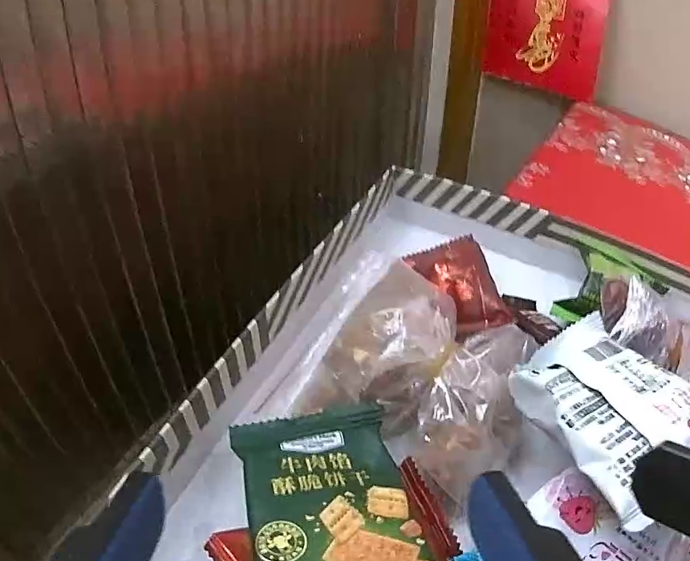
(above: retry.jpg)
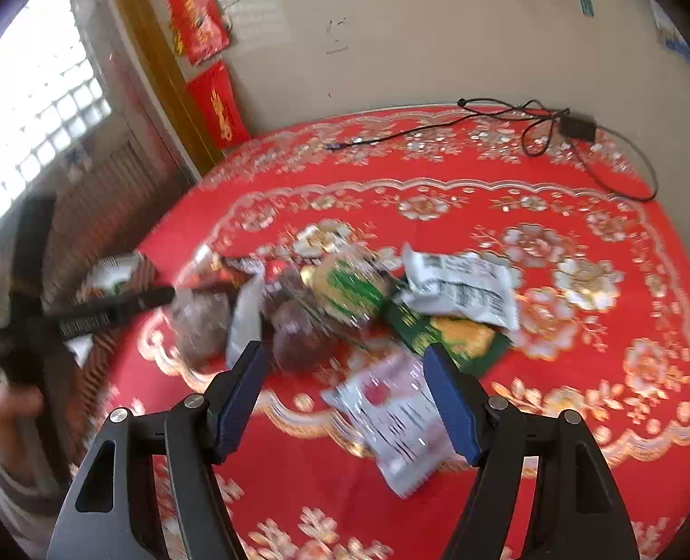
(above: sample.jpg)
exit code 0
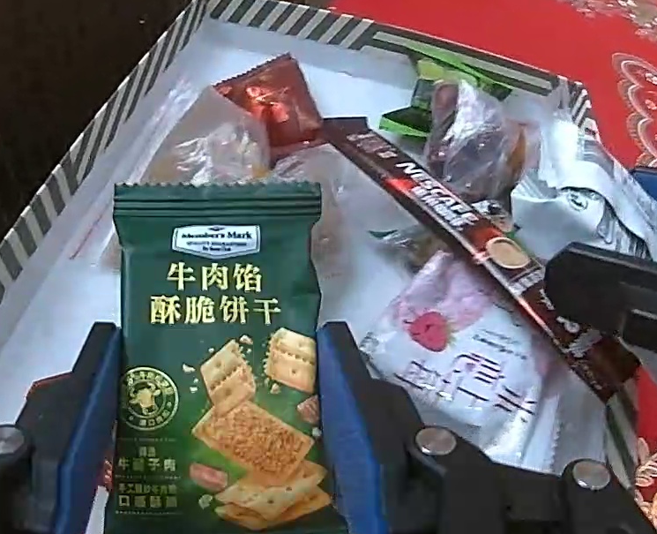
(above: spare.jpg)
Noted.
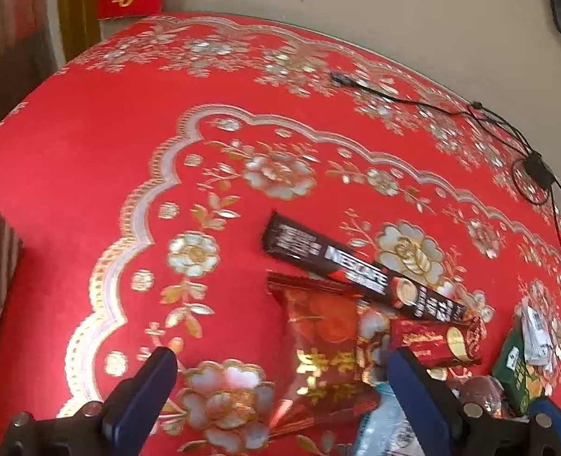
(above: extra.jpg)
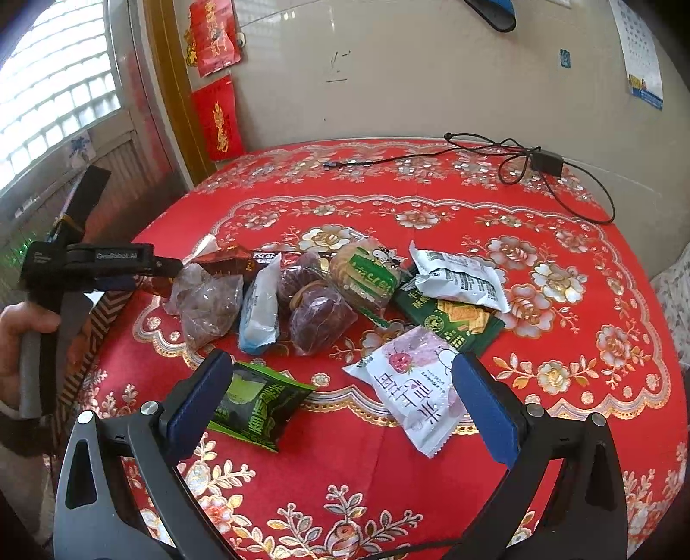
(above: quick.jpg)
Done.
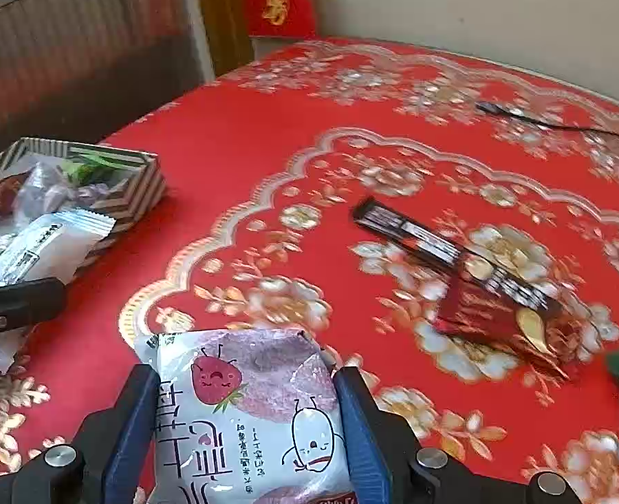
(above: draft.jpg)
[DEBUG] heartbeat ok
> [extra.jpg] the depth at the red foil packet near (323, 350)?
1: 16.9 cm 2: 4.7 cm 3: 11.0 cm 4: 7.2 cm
3
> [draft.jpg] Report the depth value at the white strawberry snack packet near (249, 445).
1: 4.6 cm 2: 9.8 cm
2
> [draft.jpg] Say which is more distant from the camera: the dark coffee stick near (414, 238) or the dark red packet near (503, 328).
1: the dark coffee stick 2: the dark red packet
1
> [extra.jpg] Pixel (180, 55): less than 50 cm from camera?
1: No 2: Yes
2
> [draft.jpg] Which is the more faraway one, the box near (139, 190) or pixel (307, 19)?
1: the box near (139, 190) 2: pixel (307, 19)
2
